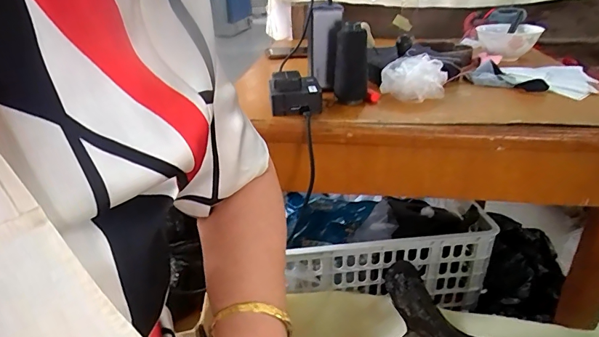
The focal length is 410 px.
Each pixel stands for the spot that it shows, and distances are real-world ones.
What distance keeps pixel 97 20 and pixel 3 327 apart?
0.456 ft

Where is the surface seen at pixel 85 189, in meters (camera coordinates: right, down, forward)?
(-0.089, 0.009, 0.171)

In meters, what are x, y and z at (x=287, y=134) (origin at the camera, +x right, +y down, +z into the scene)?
(-0.017, -0.048, 0.584)

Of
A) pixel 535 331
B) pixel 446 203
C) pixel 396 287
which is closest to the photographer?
pixel 535 331

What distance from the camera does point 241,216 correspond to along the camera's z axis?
1.086 feet

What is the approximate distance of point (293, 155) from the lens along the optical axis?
588 mm

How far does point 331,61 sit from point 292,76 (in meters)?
0.090

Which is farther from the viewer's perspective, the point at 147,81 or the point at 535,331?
the point at 535,331

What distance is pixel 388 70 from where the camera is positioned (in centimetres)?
62.0

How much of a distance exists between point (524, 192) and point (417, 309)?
322 mm

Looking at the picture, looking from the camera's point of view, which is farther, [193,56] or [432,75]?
[432,75]

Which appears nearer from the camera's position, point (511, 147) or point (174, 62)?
point (174, 62)

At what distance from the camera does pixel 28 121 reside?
0.523 ft

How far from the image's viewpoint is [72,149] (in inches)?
6.60

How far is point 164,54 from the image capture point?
0.234 metres

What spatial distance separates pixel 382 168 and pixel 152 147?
0.414 meters

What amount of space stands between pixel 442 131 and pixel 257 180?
0.289 m

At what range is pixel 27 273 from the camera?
152mm

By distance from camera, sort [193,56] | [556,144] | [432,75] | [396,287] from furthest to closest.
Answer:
[396,287], [432,75], [556,144], [193,56]

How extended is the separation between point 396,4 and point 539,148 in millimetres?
699

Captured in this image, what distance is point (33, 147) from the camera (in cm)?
16.1

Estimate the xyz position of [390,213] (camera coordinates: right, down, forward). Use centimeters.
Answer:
(20.4, 10.2, 92.3)

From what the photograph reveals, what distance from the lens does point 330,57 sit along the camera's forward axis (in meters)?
0.640
